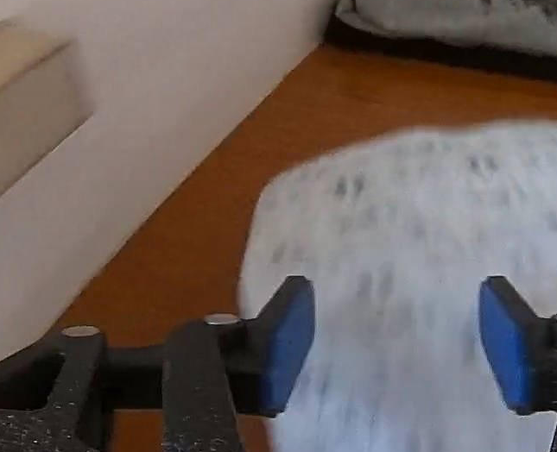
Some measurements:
(1) Which lies at the greater depth: the spot at pixel 52,141 or the spot at pixel 404,103?
Solution: the spot at pixel 404,103
(2) Need depth of the spot at pixel 400,90 from the camera. In mm, please.
Solution: 340 mm
(3) Is the camera more than 600 mm away from the spot at pixel 53,242? Write 1 for yes and 0 for no.
Solution: 0
(4) Depth of the spot at pixel 283,160 from the viewer (mm)?
Solution: 300 mm
(5) Depth comparison between the spot at pixel 188,233 and the spot at pixel 319,113: which is farther?
Solution: the spot at pixel 319,113
